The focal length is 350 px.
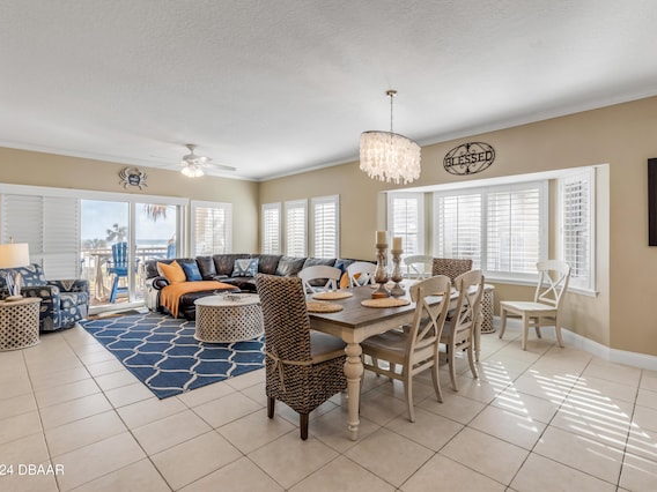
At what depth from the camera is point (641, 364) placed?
10.9 ft

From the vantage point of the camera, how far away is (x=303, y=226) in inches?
285

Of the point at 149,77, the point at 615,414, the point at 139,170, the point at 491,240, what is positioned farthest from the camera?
the point at 139,170

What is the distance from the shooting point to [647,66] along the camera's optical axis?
2802 millimetres

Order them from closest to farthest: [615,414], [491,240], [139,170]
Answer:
[615,414] → [491,240] → [139,170]

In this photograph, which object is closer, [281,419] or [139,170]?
[281,419]

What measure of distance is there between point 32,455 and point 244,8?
3.03 metres

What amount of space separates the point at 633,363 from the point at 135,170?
7.80 m

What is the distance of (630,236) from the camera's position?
11.0 feet

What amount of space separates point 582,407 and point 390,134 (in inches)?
108

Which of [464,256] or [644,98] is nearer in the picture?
[644,98]

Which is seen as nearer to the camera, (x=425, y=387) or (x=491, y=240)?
(x=425, y=387)

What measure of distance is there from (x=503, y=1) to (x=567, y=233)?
10.6ft

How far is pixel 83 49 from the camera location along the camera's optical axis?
9.09ft

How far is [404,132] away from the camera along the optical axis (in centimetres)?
471

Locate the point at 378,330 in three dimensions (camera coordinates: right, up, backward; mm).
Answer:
(348, -582, -2372)

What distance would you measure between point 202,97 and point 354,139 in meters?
2.21

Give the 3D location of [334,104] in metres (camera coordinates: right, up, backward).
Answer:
(0.07, 1.53, -3.75)

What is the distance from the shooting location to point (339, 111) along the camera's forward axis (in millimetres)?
3961

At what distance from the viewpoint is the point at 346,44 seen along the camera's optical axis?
259cm

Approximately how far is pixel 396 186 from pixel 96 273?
5478 millimetres

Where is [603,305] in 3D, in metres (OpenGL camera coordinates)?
(2.96, -0.64, -3.63)

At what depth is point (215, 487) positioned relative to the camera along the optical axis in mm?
1850
